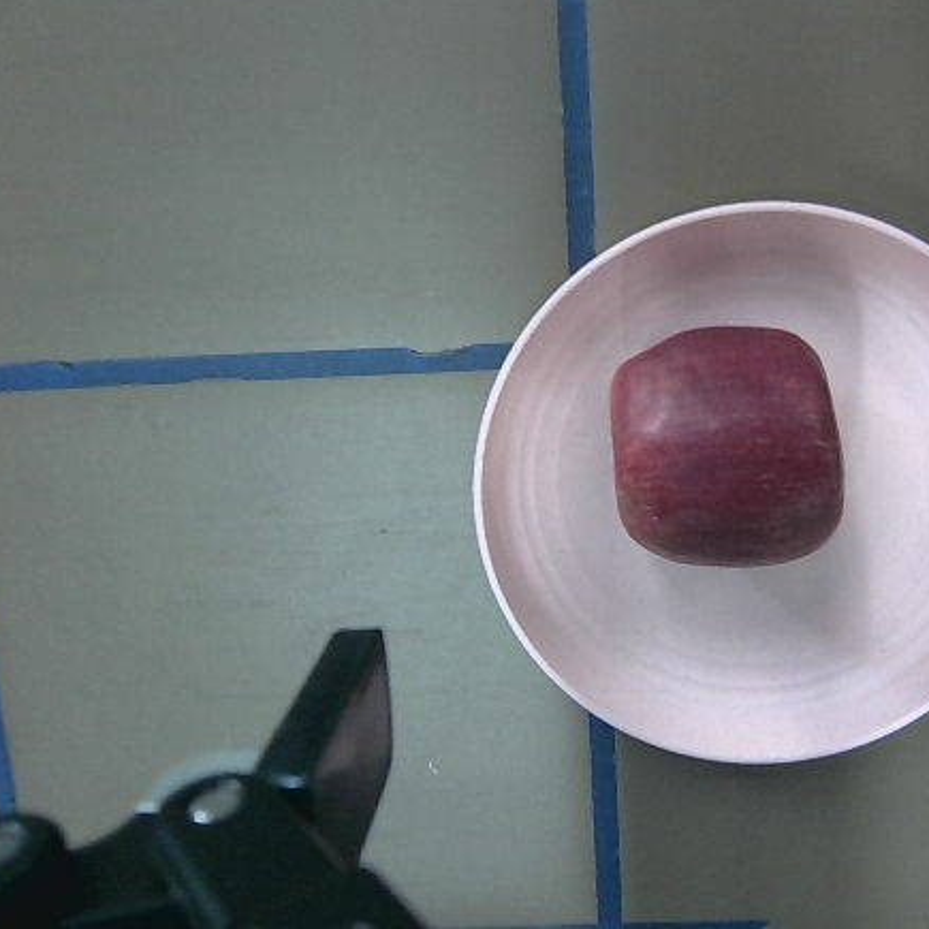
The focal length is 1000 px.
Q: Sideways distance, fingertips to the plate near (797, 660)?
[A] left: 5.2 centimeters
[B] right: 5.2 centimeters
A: [B]
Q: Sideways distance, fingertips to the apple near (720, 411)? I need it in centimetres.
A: right: 1.6 centimeters
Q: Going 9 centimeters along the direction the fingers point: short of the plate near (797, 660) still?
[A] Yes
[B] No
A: [A]
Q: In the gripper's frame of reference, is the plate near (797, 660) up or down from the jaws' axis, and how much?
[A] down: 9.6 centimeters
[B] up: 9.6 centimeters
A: [A]
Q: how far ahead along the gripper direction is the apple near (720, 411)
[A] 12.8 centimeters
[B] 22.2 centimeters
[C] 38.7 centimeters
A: [A]
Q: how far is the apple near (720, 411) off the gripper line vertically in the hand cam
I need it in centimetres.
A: up: 1.3 centimeters
